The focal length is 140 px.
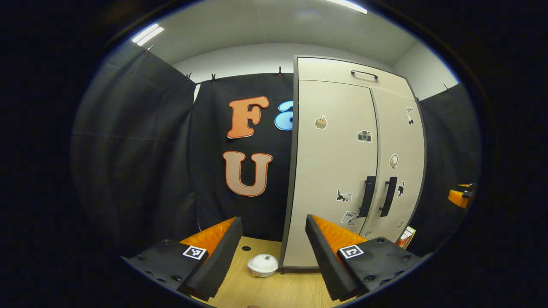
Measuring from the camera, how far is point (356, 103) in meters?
0.389

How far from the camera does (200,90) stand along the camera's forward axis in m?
0.828

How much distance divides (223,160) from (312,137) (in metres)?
0.654

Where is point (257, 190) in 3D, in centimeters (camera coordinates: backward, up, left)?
(-83.2, -25.1, 10.2)

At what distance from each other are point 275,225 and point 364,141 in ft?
2.570

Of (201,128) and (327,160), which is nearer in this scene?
(327,160)

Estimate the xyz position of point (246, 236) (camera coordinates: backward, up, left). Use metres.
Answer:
(-0.841, -0.688, 0.201)

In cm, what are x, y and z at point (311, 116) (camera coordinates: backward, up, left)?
(-40.5, 14.0, -12.0)

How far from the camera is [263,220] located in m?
0.824

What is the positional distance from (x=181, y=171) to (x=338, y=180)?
2.676ft

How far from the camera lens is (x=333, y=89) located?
400 mm

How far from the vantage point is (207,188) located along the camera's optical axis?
82.8cm

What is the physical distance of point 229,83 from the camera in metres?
0.898

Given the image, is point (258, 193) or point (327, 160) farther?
point (258, 193)

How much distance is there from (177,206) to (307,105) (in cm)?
89.8

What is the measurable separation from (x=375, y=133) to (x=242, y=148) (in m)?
0.738

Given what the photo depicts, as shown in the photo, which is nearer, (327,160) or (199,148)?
(327,160)

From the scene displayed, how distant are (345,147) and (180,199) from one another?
2.940 feet

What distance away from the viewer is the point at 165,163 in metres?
0.608

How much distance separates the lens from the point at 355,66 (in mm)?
389

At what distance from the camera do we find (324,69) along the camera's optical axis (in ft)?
1.330
